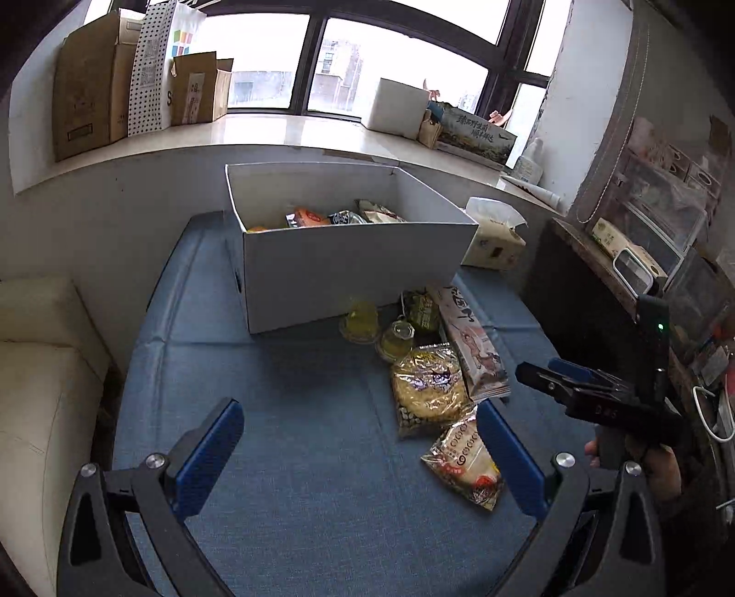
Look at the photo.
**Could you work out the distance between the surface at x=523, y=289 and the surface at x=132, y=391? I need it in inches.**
approximately 39.1 in

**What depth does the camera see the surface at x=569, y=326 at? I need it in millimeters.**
approximately 1127 mm

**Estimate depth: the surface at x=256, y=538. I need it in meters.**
approximately 0.152 m

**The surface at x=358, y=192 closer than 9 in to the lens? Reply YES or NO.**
NO

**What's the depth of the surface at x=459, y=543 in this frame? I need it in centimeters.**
approximately 17.5 cm

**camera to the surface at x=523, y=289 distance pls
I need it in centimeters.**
approximately 82.3 cm

